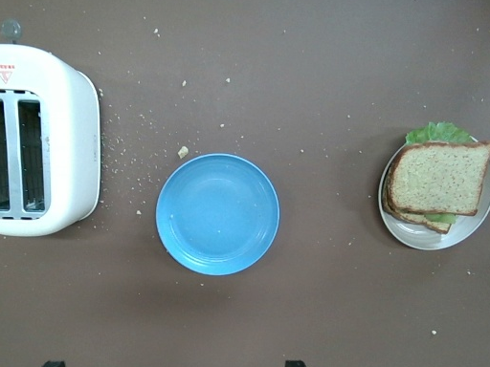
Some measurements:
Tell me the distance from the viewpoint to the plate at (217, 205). 61 centimetres.
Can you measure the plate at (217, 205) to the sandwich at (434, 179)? 33 centimetres.
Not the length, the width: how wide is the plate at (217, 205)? 20 centimetres.
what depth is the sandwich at 56 centimetres.
